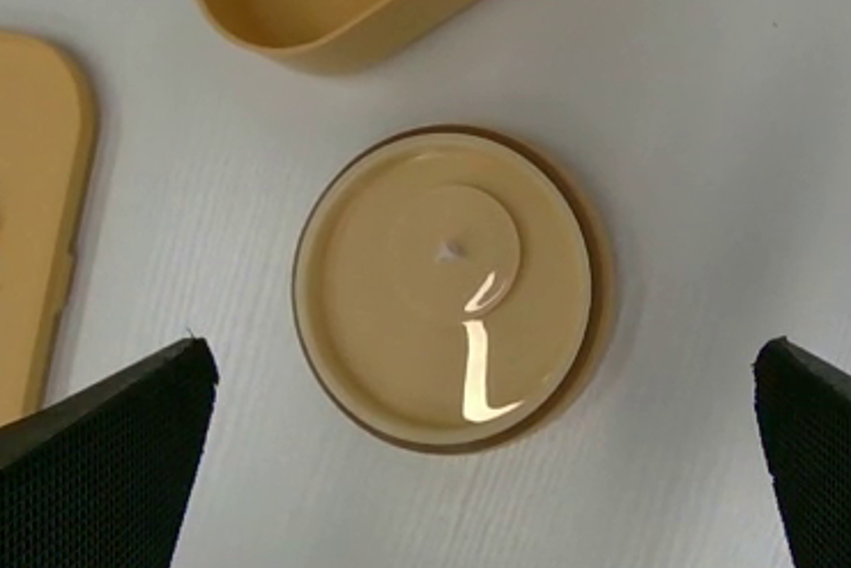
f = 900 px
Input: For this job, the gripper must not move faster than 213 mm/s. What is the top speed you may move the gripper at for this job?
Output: The gripper may move at up to 213 mm/s.
Input: Compared to 30 centimetres, is the round tan lid at (445,286) wider? (Y/N)
Output: N.
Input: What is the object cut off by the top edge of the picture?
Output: an open tan container
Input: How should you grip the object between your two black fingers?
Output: gently, by opposite sides of its rim
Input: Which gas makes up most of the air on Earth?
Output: nitrogen
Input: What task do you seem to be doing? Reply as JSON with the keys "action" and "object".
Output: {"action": "reach for", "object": "round tan container with a lid"}
